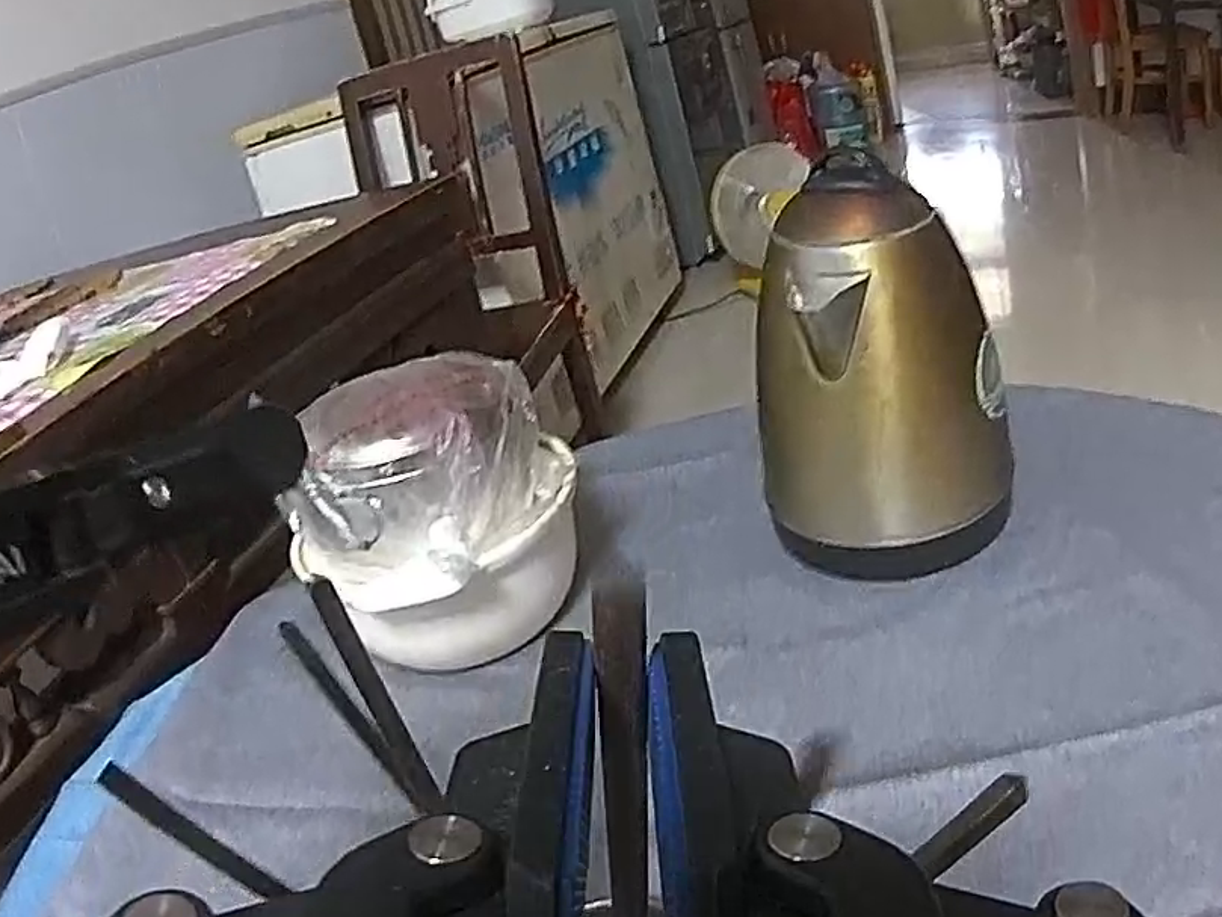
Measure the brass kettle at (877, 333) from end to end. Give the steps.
Real size ≈ 23.9 cm
Opposite edges: (863, 150), (896, 576)
Size in pixels = √((896 - 863)² + (576 - 150)²) = 427 px
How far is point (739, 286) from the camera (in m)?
2.79
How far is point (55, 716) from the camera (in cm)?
52.3
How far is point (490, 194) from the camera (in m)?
1.66
